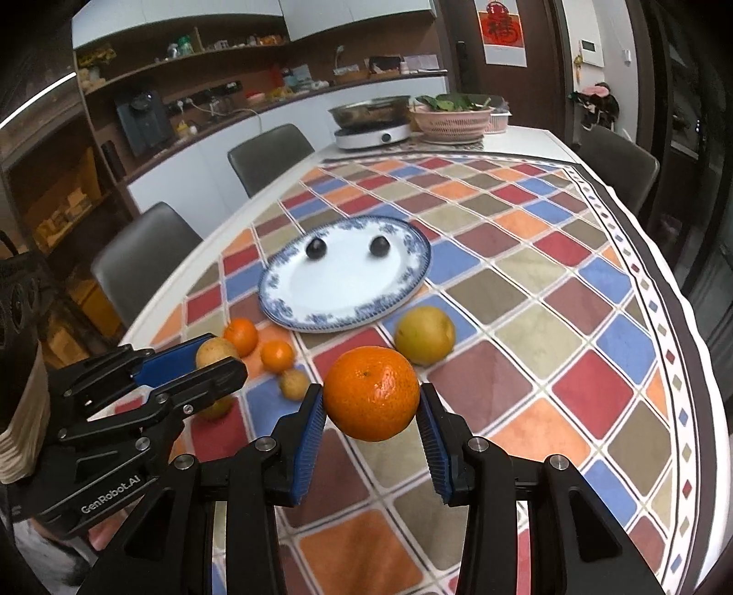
1. Quick one: the surface at 584,231 or the surface at 381,184, which is farther out from the camera? Use a full sentence.
When the surface at 381,184 and the surface at 584,231 are compared by camera distance, the farther is the surface at 381,184.
2. Which is the far one, the surface at 320,402 or the surface at 283,380? Use a full sentence.
Of the surface at 320,402 and the surface at 283,380, the camera is farther from the surface at 283,380.
3. Let me know the depth of the surface at 148,208. Use meters. Round it. Use a full sentence.
In this image, the depth of the surface at 148,208 is roughly 0.74 m.
4. Quick one: the surface at 204,151 or the surface at 559,437, which is farther out from the camera? Use a full sentence.
Out of the surface at 559,437 and the surface at 204,151, the one further from the camera is the surface at 204,151.
5. Taking depth into account, what's the distance between the surface at 204,151 and the surface at 381,184 (meters)? Round it. Use a full sentence.
distance from the surface at 204,151 to the surface at 381,184 is roughly 0.94 m
6. How far is the surface at 559,437 located from the surface at 283,380 (meters)? Round it. Use a full sentence.
The real-world distance between the surface at 559,437 and the surface at 283,380 is approximately 0.23 m.
